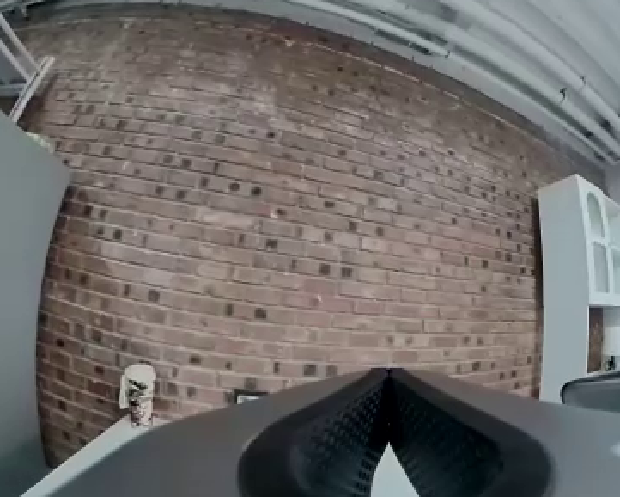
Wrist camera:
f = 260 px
the surface at x=397, y=293 vs the surface at x=455, y=394, which is further away
the surface at x=397, y=293
the surface at x=457, y=484 vs the surface at x=260, y=337, which is further away
the surface at x=260, y=337
distance from camera to the surface at x=543, y=40? In cm, please. Roughly is fine.
roughly 86 cm
camera to the surface at x=169, y=157 distance pls
In cm, please. Roughly is fine.
roughly 89 cm
The surface at x=486, y=382 is how far from the camera? In cm, please. Roughly is fine.
roughly 87 cm
